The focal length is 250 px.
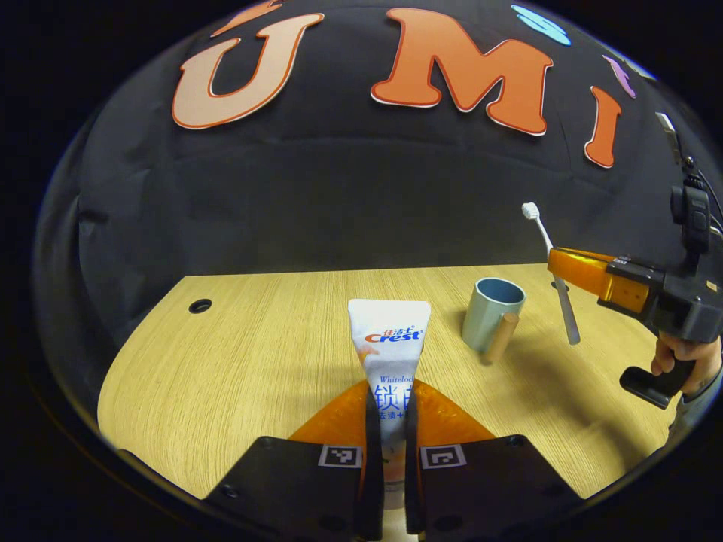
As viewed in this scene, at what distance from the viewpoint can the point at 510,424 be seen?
0.668 feet

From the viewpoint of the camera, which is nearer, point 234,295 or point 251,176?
point 251,176

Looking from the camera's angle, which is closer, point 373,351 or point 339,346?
point 373,351

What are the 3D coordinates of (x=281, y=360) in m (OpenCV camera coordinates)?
(-0.125, 0.150, 0.328)

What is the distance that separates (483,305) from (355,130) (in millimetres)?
384

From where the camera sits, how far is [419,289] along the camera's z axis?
1.636 feet

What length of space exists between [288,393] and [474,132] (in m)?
0.585

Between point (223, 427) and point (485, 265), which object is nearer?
point (223, 427)

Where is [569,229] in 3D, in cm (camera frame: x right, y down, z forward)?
(60.4, -14.7, 50.3)

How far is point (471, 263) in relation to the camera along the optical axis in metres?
0.559

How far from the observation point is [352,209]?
0.459 m

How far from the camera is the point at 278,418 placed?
236 mm

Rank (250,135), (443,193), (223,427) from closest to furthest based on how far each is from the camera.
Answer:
(223,427), (250,135), (443,193)

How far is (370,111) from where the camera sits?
33.1 cm

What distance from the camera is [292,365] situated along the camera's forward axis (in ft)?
1.054

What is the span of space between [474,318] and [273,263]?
437 mm

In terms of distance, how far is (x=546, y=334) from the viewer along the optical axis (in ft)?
1.147

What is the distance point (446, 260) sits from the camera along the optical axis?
55.4 cm

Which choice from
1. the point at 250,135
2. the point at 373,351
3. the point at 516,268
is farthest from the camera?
the point at 516,268

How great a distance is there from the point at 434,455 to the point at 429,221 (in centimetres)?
48.4

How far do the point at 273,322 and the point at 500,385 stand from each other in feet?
1.293

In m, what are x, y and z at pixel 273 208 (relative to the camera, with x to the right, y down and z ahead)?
(-0.176, -0.141, 0.442)

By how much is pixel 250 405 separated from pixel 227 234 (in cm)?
38.9
